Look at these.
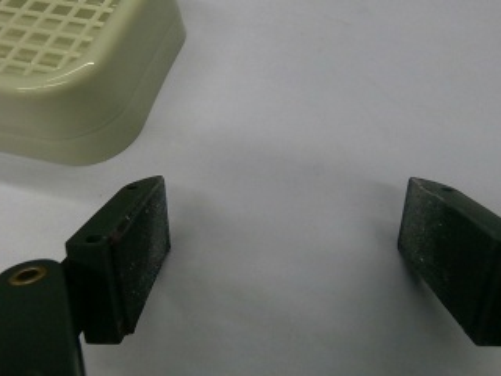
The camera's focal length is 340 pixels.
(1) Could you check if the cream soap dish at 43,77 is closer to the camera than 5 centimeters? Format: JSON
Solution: {"answer": false}
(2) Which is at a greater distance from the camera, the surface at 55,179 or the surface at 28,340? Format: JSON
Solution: {"answer": "surface at 55,179"}
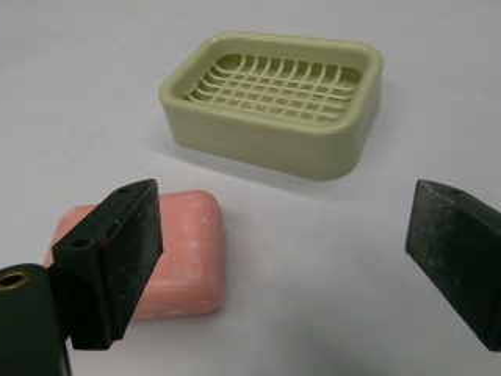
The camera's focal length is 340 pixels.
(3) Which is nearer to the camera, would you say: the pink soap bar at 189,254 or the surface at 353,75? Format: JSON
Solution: {"answer": "pink soap bar at 189,254"}
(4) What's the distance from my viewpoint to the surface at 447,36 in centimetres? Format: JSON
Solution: {"answer_cm": 24.8}
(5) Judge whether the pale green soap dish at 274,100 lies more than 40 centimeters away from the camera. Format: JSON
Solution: {"answer": false}
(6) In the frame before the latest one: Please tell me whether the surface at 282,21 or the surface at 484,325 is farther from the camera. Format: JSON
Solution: {"answer": "surface at 282,21"}
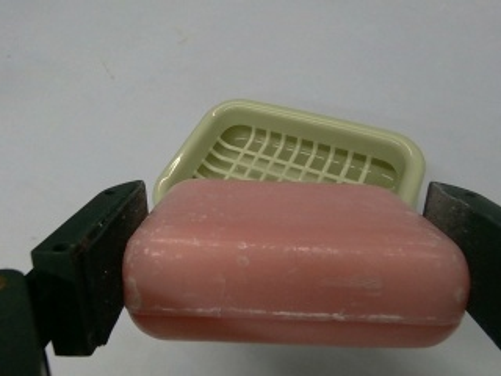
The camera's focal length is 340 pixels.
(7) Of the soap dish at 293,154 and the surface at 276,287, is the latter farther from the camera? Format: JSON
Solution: {"answer": false}
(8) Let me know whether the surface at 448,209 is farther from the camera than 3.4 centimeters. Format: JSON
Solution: {"answer": true}
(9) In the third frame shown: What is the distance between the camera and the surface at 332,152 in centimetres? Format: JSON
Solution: {"answer_cm": 18.2}
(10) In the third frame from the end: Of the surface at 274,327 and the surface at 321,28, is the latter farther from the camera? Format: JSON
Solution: {"answer": true}
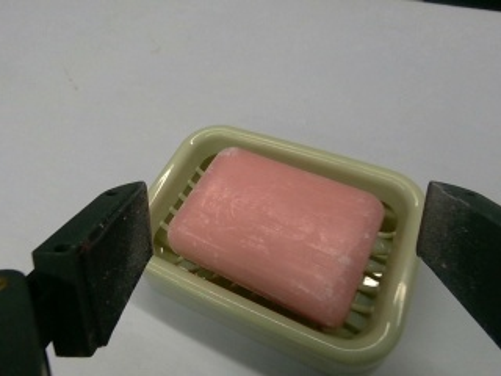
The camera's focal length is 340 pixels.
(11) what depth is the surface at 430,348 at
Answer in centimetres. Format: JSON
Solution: {"answer_cm": 13.9}
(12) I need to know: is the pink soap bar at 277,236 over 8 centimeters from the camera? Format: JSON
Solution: {"answer": true}
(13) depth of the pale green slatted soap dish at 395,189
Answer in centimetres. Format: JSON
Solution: {"answer_cm": 14.8}
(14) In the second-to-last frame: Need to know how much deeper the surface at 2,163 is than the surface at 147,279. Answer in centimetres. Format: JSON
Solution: {"answer_cm": 20.2}
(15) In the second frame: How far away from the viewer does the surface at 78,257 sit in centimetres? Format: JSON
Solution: {"answer_cm": 6.2}
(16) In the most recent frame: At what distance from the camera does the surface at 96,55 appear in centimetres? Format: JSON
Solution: {"answer_cm": 29.2}
